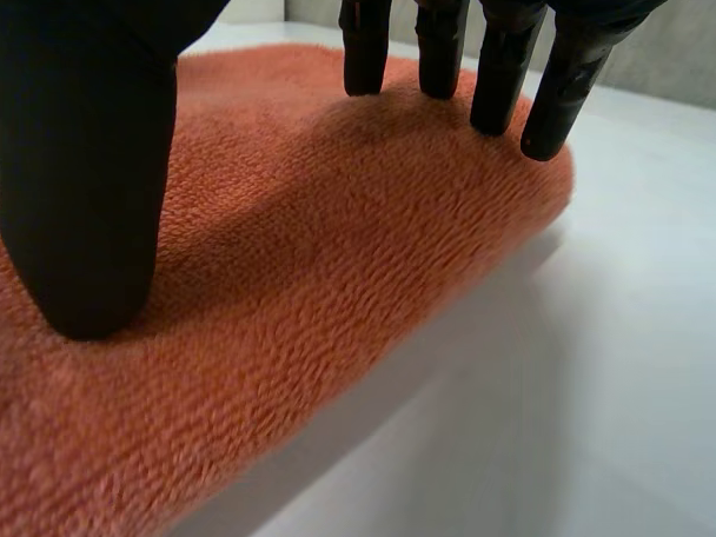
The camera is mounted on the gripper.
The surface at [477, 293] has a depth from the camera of 18.3 cm.
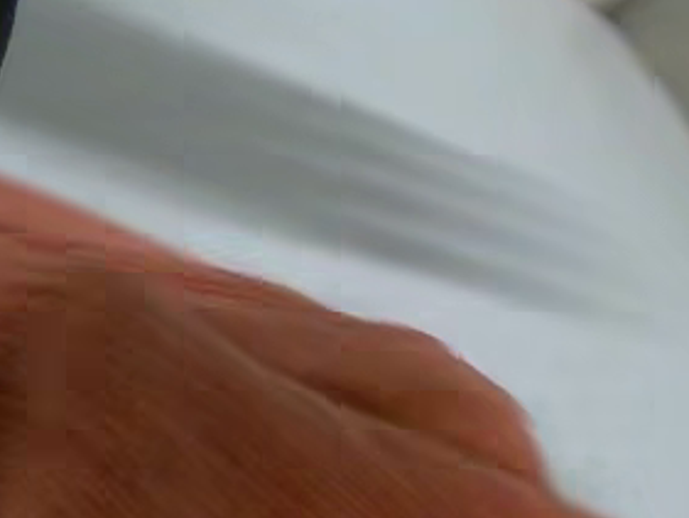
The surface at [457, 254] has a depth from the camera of 37.3 cm.
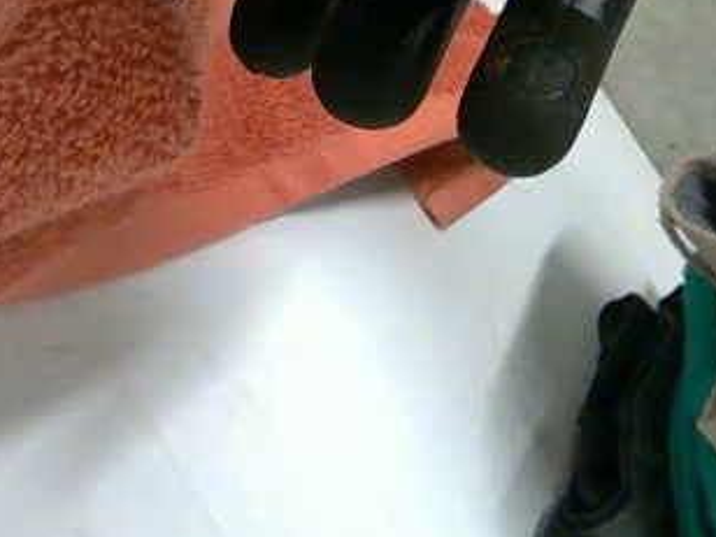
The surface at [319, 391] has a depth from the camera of 25.8 cm.
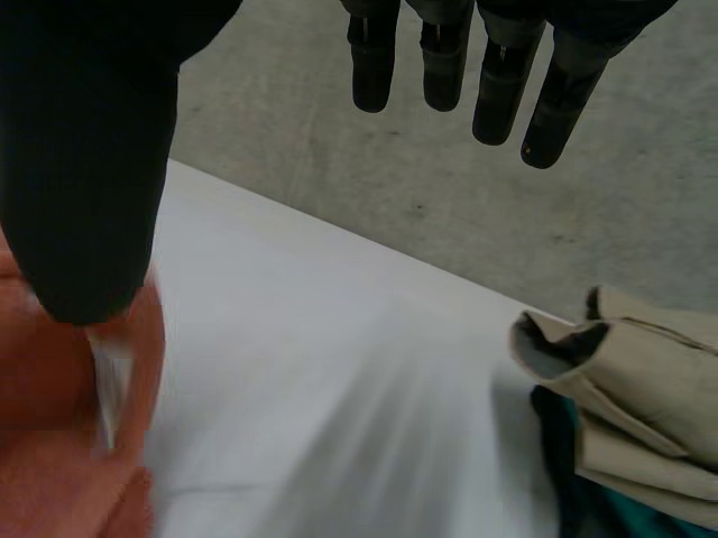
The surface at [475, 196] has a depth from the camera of 64.5 cm.
